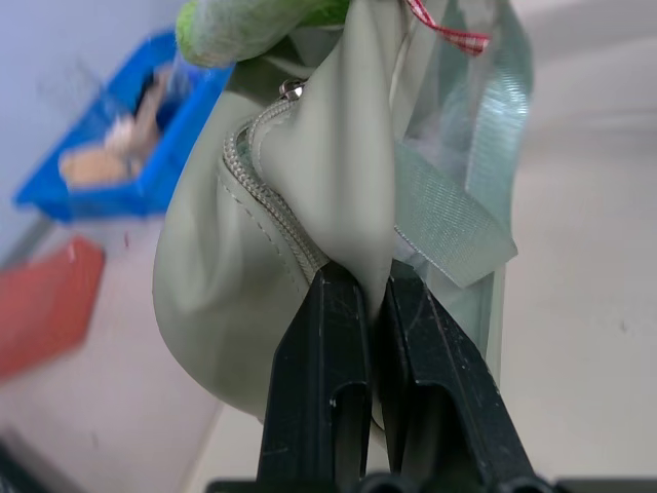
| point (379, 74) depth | 0.083 m |
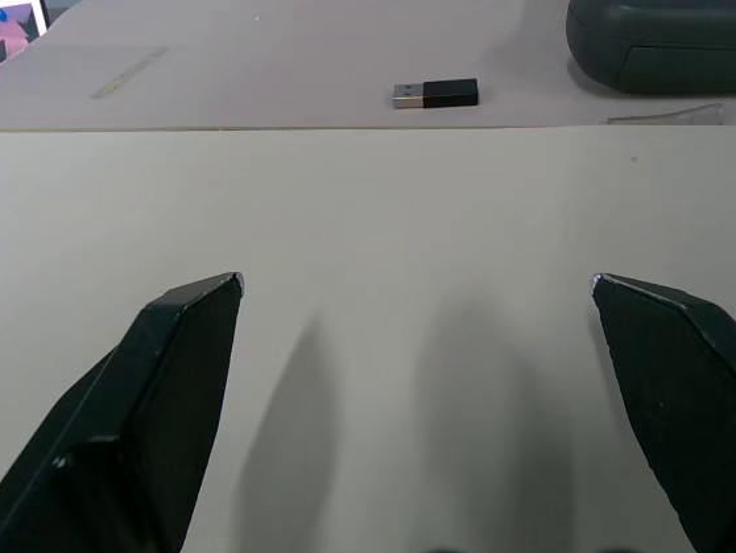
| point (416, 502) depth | 0.100 m |
